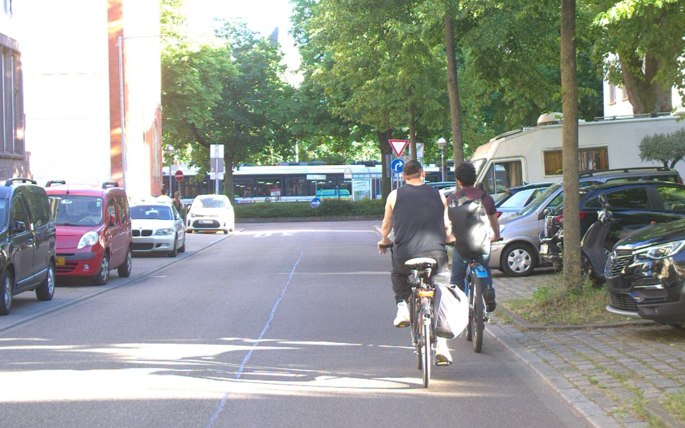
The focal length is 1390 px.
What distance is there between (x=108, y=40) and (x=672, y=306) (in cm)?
4279

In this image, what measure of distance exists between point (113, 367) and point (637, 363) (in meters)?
4.45

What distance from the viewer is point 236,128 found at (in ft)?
245

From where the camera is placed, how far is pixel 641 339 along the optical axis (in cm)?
1325

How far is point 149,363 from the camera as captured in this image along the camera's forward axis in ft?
40.3

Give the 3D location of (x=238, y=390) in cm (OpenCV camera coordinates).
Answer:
(-78, 132, 1054)

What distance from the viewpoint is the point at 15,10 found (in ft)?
110

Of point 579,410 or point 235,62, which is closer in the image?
point 579,410

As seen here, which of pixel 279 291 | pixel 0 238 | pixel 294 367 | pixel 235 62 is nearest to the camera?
pixel 294 367

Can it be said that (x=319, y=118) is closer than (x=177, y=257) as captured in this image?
No

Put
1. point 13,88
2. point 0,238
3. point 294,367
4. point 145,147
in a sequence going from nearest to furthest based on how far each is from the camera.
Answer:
point 294,367 < point 0,238 < point 13,88 < point 145,147

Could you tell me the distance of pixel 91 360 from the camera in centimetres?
1273

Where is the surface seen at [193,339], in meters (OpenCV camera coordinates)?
(-1.52, 1.27, 14.23)

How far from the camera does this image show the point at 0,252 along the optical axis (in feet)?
58.7

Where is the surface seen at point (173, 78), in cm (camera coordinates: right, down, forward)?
(-751, -599, 6193)

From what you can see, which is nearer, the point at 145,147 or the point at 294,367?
the point at 294,367

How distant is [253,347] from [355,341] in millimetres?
1115

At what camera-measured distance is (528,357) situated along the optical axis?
41.4 ft

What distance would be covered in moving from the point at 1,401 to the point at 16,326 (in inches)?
265

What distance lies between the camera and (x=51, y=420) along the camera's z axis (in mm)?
9344

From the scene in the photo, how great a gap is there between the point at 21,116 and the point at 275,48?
40.6 m

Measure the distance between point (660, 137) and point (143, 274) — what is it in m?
11.5

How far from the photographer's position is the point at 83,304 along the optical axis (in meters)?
20.5
